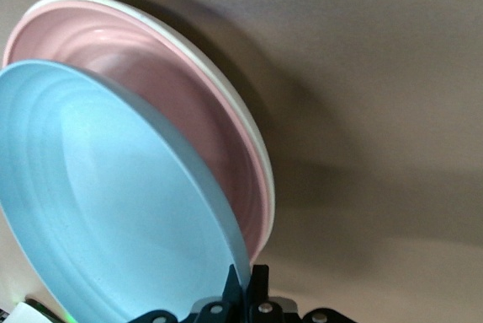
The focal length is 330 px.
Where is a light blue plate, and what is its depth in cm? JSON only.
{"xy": [120, 217], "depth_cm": 20.5}
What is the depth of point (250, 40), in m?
0.162
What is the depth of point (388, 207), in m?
0.180
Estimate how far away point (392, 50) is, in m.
0.137
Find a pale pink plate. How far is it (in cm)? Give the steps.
Position in the image: (98, 34)
Edge pixels: (35, 4), (274, 194)
Size in the image = sqrt((274 - 35)^2 + (194 - 4)^2) = 305 px
Actual size: about 14.9 cm
Depth = focal length * actual size / size in the image = 330 * 14.9 / 305 = 16.1 cm
